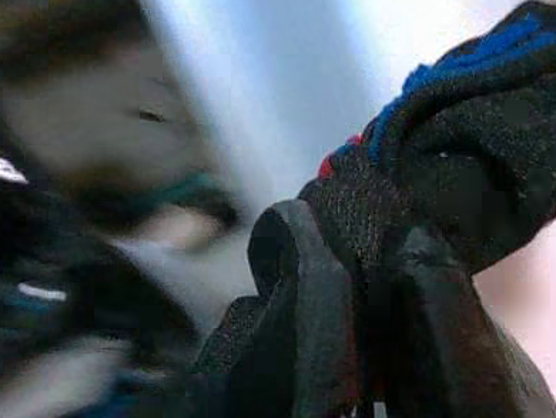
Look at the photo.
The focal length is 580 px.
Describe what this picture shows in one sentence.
A black gripper is holding a dark piece of fabric with blue and red parts, with blurry dark items and pale surfaces behind it.

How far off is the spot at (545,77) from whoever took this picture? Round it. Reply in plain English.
Maybe 11 cm.

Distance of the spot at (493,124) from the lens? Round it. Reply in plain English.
The camera is 10 cm from the spot at (493,124).

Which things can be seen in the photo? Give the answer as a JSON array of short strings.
["black gripper fingers", "dark fabric item with blue and red parts", "blurry dark items on the left", "pale blurred surface"]

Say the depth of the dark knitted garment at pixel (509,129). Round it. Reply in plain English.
Estimated at 10 cm.

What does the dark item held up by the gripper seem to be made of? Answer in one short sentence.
It seems to be made of knitted fabric.

